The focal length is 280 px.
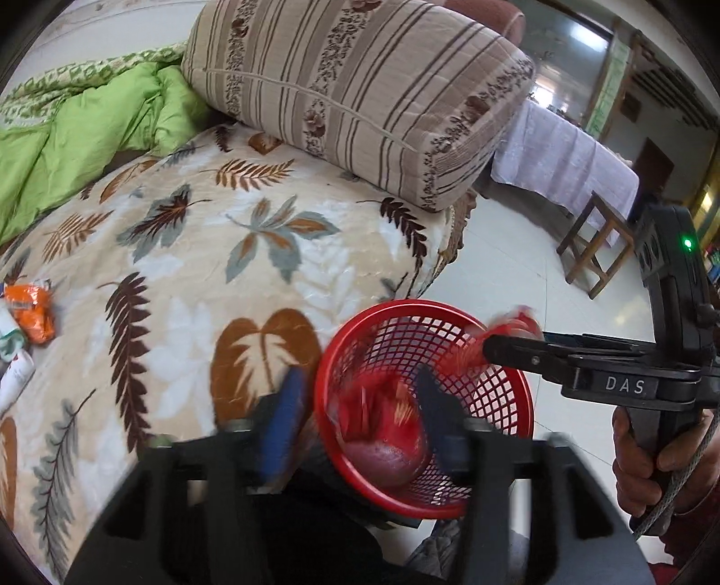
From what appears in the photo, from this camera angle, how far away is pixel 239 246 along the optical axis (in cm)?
29.3

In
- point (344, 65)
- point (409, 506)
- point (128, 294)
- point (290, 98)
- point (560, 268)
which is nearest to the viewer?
point (409, 506)

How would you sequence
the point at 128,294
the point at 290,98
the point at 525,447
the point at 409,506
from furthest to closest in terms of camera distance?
the point at 290,98
the point at 128,294
the point at 409,506
the point at 525,447

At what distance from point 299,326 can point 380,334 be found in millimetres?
85

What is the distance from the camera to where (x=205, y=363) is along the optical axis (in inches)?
7.80

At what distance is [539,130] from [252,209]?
1.71 metres

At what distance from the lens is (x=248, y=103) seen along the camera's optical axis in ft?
1.50

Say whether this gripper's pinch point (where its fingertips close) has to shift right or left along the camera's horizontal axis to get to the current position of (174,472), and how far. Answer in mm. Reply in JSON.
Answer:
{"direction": "left", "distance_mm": 51}

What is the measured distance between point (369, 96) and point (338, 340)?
35.4cm

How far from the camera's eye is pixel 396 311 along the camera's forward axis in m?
0.27

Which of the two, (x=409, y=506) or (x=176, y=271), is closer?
(x=409, y=506)

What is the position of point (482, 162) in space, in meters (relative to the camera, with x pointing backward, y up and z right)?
(-0.347, 0.205, 0.185)

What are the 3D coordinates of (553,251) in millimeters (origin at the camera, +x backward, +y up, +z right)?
(-1388, 299, 1203)

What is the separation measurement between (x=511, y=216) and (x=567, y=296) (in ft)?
2.22

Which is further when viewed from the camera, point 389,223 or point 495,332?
point 389,223

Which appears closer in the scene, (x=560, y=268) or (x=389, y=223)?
(x=389, y=223)

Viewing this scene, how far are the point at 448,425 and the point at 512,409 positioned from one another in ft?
0.74

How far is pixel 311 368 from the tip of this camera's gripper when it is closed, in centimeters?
11.3

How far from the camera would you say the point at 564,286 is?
3.840ft

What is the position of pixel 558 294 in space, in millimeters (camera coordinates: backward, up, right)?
(-1109, 25, 983)

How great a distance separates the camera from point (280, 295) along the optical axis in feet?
0.86

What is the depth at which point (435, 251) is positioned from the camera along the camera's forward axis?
43.3cm

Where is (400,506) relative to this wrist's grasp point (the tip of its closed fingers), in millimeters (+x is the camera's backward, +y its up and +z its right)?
(-17, -104, 28)

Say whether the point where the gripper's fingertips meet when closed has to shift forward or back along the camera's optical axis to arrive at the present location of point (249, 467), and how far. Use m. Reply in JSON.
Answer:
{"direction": "back", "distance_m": 0.069}

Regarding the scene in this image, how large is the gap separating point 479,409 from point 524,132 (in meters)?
1.70

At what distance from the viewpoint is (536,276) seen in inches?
45.75

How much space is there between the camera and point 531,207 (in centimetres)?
177.7
